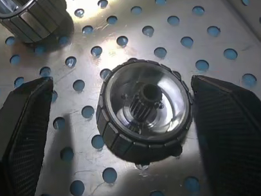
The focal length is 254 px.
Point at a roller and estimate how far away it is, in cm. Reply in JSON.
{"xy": [145, 106], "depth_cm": 9.3}
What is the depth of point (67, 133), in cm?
11.9
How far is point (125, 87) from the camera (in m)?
0.103
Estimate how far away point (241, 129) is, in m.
0.070
